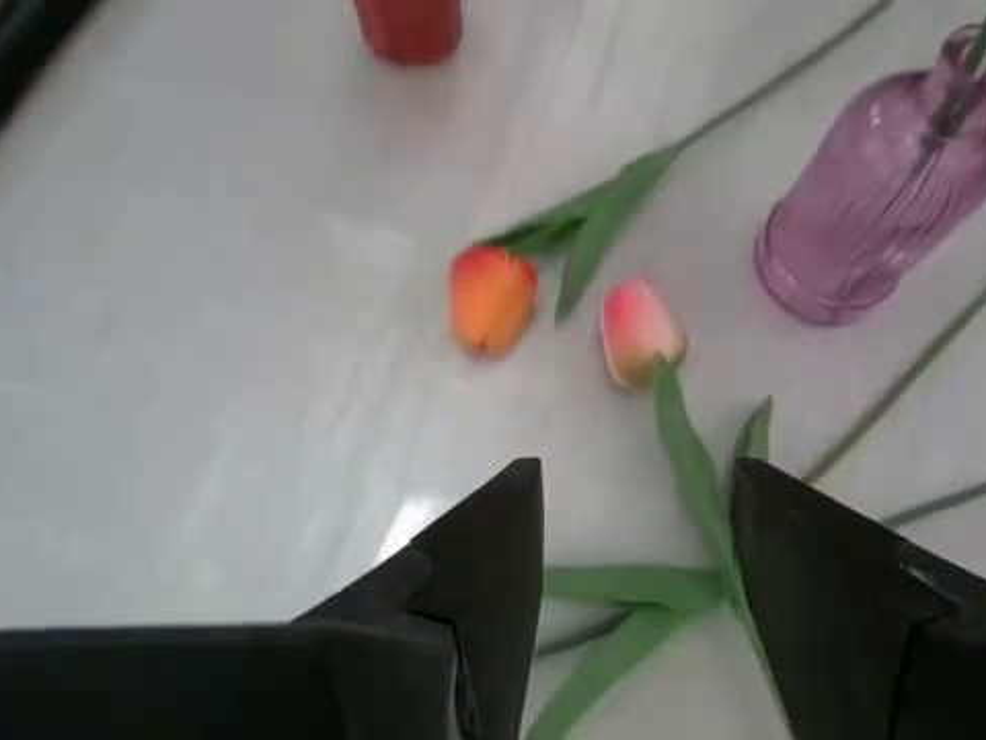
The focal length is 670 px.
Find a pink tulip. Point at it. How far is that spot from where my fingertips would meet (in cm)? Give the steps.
Where the fingertips would meet: at (639, 493), depth: about 11.0 cm
Pink tulip: at (641, 331), depth: about 26.2 cm
Ahead = object depth - fingertip depth = 26.2 - 11.0 = 15.2 cm
Right of the fingertips: about 1.5 cm
Down from the fingertips: about -3.7 cm
Distance = sqrt(ahead^2 + right^2 + down^2) = sqrt(15.2^2 + 1.5^2 + (-3.7)^2) = 15.7 cm
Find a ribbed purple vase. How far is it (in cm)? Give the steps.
Location: (896, 177)
Opposite edges: (842, 113), (953, 225)
Span in pixels = sqrt((953 - 842)^2 + (225 - 113)^2) = 158 px
Actual span: about 5.6 cm
Depth = focal length * actual span / span in pixels = 670 * 5.6 / 158 = 23.7 cm
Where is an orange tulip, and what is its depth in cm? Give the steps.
Location: (496, 276)
Opposite edges: (494, 247), (494, 354)
Span in pixels = 354 - 247 = 107 px
Actual span: about 4.4 cm
Depth = focal length * actual span / span in pixels = 670 * 4.4 / 107 = 27.6 cm
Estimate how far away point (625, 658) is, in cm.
23.8
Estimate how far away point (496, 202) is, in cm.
31.5
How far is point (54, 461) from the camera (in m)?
0.262
